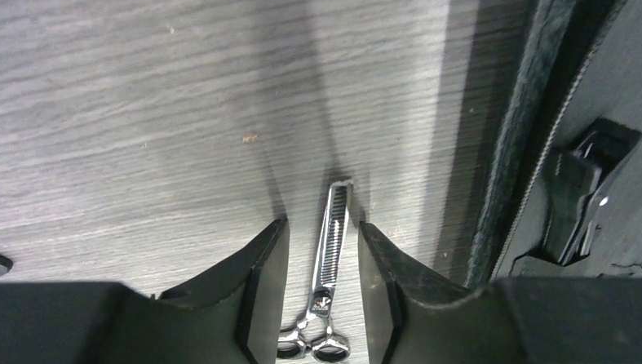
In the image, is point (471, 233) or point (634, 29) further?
point (471, 233)

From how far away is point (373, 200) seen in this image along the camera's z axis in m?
0.143

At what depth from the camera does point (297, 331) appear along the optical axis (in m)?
0.206

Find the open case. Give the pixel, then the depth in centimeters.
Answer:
(516, 142), 9.9 centimeters

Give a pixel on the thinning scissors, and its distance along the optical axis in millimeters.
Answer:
(331, 248), 159 millimeters

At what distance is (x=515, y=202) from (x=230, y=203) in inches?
4.01

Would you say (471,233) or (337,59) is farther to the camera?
(471,233)

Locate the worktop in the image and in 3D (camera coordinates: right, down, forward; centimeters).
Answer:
(145,109), at (-5.6, -2.3, 11.3)

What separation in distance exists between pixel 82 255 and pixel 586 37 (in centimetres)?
19.3

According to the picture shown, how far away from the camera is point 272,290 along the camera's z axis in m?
0.102

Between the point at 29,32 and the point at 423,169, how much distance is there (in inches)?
5.09

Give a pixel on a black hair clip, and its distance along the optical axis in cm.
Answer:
(582, 191), 9.8 cm

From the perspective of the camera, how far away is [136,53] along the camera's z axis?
0.101m

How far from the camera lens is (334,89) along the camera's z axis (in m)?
0.112

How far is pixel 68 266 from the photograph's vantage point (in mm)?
160

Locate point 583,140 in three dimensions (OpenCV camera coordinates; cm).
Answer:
(8.2, -1.3, 10.8)

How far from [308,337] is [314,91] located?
161mm

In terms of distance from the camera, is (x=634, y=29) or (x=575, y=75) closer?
(x=575, y=75)

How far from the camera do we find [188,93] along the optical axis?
0.110 meters

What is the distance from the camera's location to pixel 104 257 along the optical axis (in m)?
0.157

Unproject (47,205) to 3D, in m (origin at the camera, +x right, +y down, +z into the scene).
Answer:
(-0.105, 0.009, 0.136)
